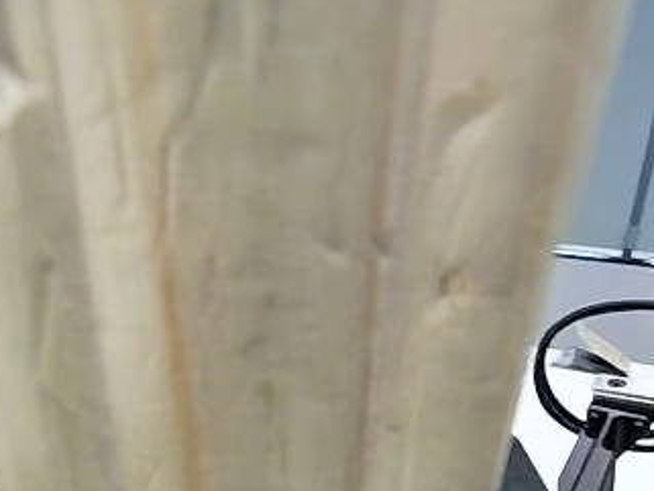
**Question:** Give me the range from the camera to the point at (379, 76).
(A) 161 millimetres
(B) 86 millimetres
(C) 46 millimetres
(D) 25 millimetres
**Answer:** C

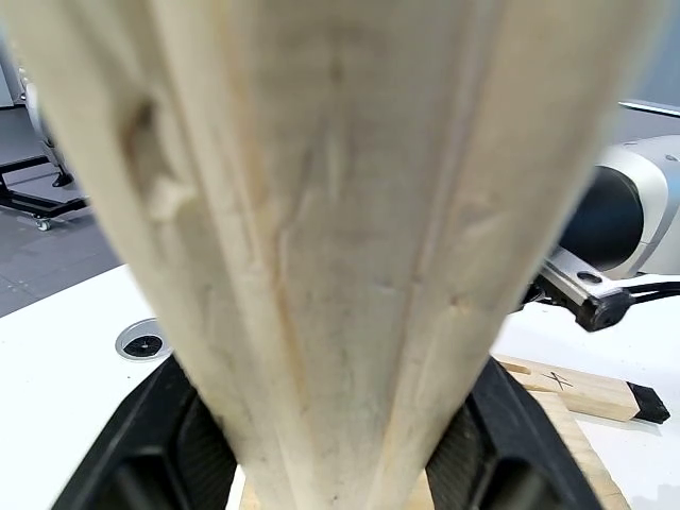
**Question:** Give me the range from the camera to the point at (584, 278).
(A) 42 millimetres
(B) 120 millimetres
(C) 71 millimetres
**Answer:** B

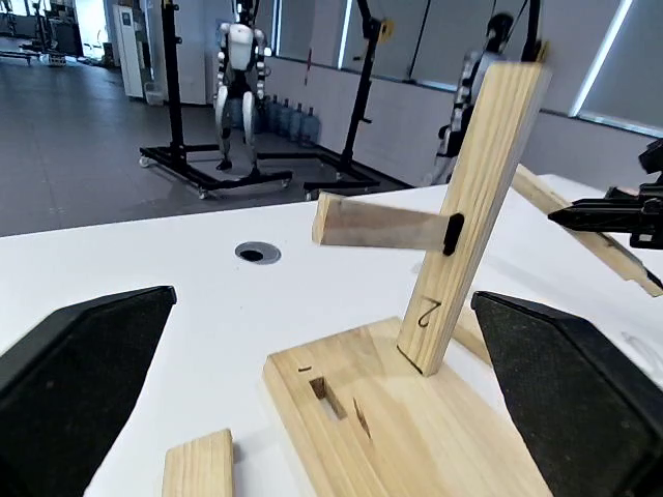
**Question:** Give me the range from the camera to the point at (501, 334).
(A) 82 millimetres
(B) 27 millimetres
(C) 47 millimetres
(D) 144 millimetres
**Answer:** A

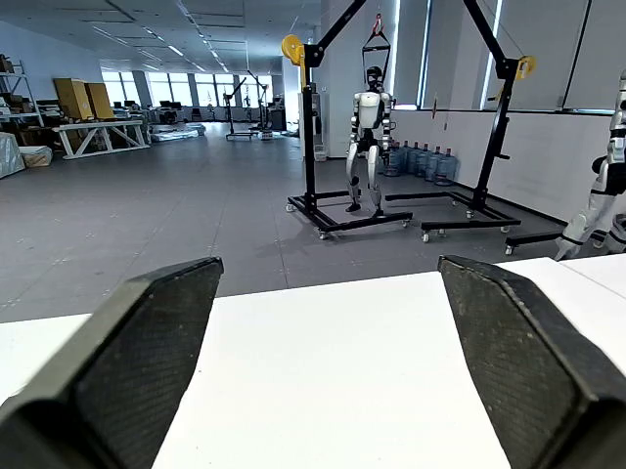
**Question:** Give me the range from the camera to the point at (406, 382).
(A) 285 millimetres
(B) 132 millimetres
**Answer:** A

